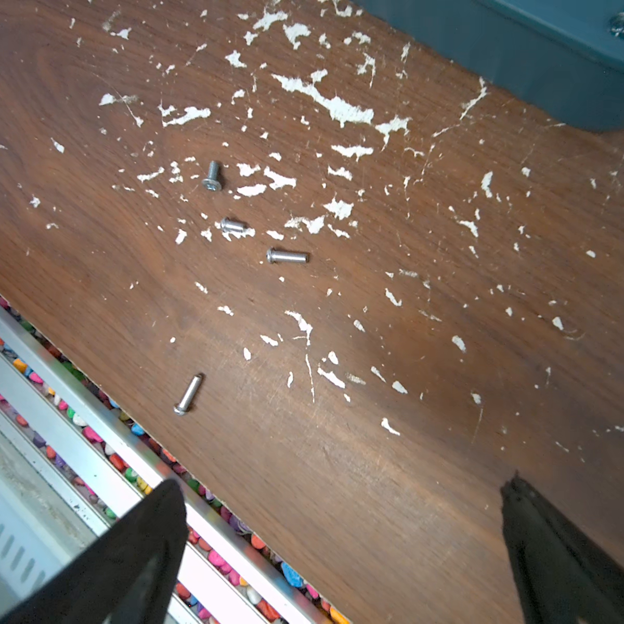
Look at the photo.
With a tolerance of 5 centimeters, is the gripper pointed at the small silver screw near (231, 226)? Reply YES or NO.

NO

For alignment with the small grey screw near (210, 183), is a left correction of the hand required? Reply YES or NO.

YES

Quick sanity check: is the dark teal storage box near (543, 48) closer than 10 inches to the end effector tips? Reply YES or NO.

YES

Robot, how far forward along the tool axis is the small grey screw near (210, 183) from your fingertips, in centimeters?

Something like 15.5 centimeters.

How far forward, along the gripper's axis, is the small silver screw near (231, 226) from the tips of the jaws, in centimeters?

Estimated 14.3 centimeters.

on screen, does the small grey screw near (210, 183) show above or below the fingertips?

The small grey screw near (210, 183) appears above the fingertips in the 2D image.

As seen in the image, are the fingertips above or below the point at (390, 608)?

In the image, the fingertips are above the point at (390, 608).

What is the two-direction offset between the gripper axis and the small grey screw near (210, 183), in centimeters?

It's 8.0 centimeters left and 5.4 centimeters up.

